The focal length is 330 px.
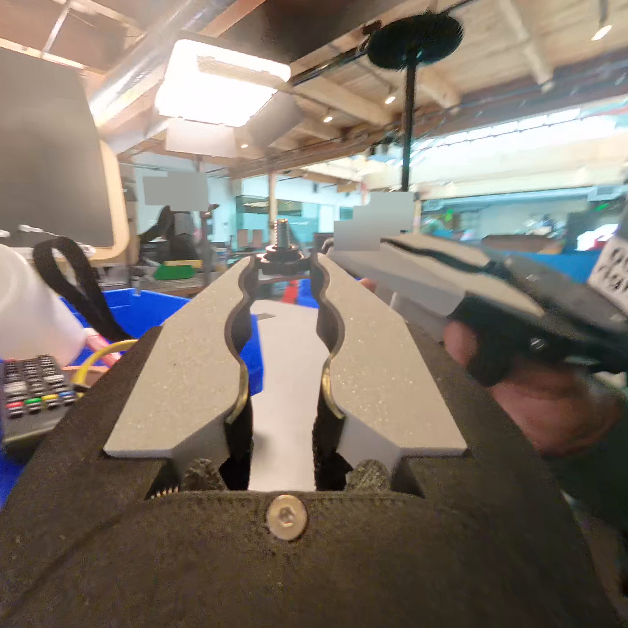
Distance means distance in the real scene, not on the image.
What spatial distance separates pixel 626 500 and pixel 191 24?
327.9 centimetres

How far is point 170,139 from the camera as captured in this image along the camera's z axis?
2.377 feet

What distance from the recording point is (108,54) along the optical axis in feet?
11.153

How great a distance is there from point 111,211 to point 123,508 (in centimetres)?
66.5

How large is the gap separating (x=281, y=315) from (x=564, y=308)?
62.9 cm

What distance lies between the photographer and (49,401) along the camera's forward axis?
20.4 centimetres

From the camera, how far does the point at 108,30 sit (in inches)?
127.22

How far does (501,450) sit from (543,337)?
0.353 feet

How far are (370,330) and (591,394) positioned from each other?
17.0 centimetres

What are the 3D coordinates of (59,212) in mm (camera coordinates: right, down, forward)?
(-437, -176, 517)

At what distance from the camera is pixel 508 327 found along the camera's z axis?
0.156m

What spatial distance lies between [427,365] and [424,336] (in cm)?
1.1

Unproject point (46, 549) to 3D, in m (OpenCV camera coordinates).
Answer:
(-0.041, 0.035, 0.049)

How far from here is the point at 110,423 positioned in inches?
2.62

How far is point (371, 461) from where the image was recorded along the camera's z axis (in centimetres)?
6.4

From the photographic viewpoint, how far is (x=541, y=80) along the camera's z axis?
449.3cm

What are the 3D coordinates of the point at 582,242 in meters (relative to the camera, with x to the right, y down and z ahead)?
(3.712, -1.042, 4.935)

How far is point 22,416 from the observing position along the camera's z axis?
0.190 meters
